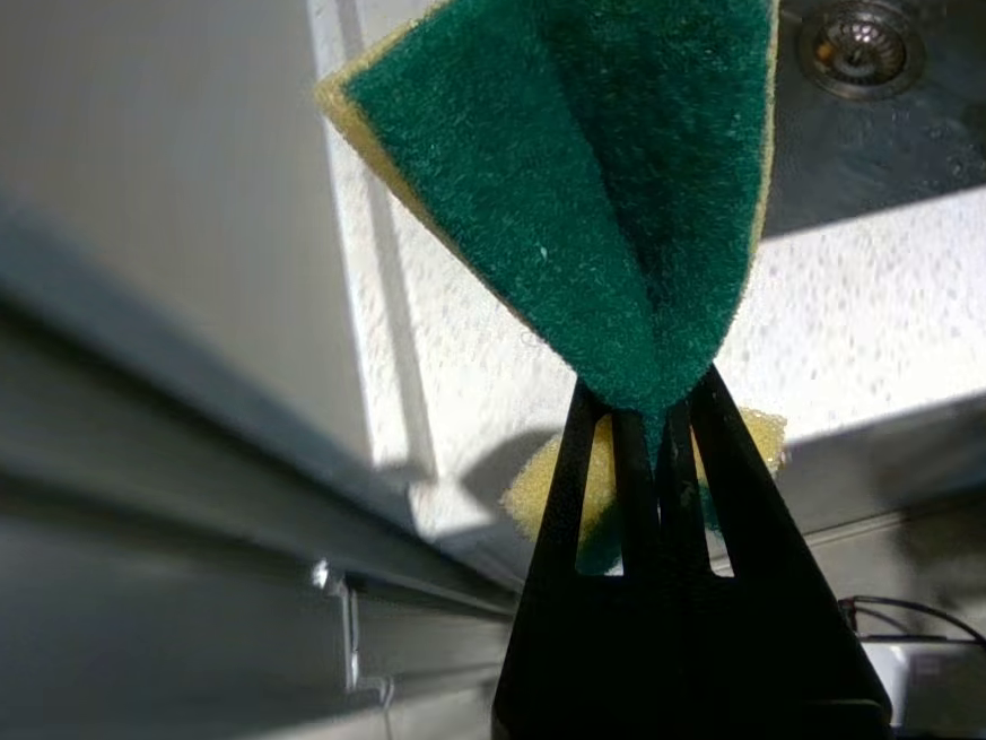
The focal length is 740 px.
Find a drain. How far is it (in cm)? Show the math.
Position in the image: (858, 44)
Edges: (797, 49), (923, 49)
Size in pixels = 923 − 797 = 126 px
Actual size ≈ 11.6 cm
Distance from the camera = focal length × actual size / size in pixels = 740 × 11.6 / 126 = 68.1 cm
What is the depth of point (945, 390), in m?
0.33
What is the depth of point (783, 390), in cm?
33.6
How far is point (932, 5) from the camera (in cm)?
69.9
